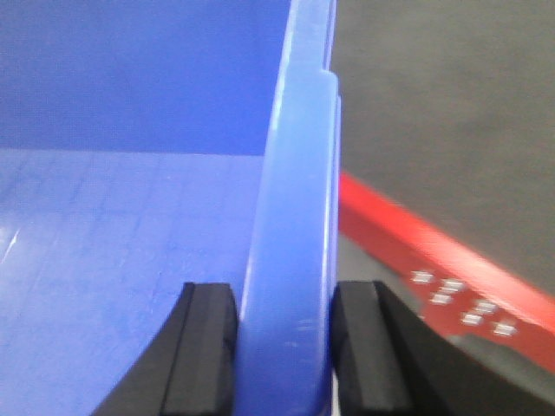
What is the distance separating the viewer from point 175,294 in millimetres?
280

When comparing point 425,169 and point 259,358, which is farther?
point 425,169

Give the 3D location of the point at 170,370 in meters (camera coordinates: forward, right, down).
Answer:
(0.078, -0.019, 0.032)

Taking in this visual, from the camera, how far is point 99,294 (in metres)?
0.287

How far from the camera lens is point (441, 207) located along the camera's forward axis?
0.518 metres

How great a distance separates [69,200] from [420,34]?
1.918 ft

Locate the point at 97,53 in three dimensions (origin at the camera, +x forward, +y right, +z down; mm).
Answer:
(269, -111, -88)

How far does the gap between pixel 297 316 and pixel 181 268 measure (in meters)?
0.205

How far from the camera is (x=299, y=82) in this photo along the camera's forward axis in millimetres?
146

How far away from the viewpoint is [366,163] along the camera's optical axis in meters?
0.559

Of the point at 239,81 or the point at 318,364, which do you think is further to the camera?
the point at 239,81

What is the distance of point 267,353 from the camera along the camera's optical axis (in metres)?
0.095

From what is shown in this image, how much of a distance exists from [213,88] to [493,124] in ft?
1.461

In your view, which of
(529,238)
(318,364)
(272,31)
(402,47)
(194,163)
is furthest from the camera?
(402,47)

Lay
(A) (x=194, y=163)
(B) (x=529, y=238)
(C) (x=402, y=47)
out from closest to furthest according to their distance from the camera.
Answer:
(A) (x=194, y=163) → (B) (x=529, y=238) → (C) (x=402, y=47)

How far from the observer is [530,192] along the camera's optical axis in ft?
1.713

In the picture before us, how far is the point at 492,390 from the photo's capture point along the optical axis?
0.214 ft

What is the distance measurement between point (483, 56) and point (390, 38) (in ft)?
0.460

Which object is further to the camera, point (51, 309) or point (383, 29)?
point (383, 29)

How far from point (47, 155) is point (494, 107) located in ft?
1.813

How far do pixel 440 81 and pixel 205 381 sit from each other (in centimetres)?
63.8

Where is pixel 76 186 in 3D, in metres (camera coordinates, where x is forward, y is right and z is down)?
(0.338, -0.155, -0.006)

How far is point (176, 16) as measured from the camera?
9.62 inches
